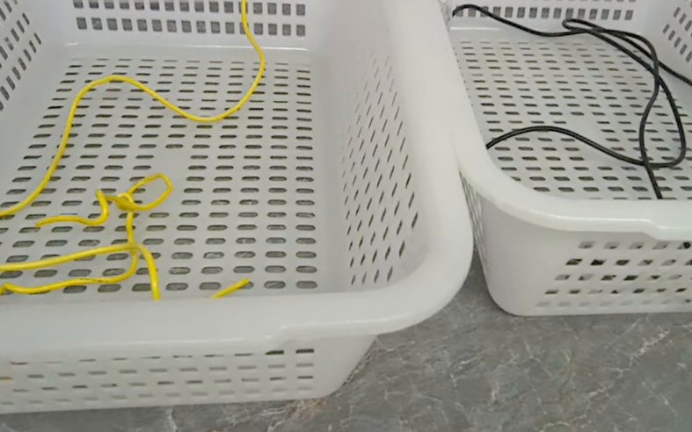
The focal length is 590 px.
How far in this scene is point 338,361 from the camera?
0.220 m

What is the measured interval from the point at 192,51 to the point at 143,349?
32.2cm

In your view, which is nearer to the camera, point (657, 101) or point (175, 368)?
point (175, 368)

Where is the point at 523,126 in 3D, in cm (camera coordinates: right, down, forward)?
(12.3, -5.8, 40.3)

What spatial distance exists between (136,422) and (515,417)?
164 millimetres

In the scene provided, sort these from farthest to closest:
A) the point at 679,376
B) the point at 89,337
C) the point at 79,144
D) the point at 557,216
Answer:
the point at 79,144 > the point at 679,376 > the point at 557,216 > the point at 89,337

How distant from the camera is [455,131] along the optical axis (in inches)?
9.01

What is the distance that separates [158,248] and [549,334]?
203 mm

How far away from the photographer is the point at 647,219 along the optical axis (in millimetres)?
198

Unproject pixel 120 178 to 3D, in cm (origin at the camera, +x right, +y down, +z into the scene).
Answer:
(-12.8, -2.0, 34.7)

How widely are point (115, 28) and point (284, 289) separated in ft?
0.828

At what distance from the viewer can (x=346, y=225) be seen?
0.309 m

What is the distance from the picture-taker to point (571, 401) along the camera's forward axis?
268mm

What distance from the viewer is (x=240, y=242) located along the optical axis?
1.048 ft

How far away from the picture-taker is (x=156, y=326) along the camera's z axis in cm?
16.0

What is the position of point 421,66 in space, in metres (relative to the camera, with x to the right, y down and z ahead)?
(0.034, -0.061, 0.258)

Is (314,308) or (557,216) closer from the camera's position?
(314,308)

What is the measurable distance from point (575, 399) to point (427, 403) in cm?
6.9

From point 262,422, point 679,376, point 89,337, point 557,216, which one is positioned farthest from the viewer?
point 679,376

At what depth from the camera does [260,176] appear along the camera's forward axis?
0.352 meters

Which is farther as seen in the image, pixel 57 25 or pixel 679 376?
pixel 57 25

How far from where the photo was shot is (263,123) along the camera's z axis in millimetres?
387

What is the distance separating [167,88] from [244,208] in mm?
125
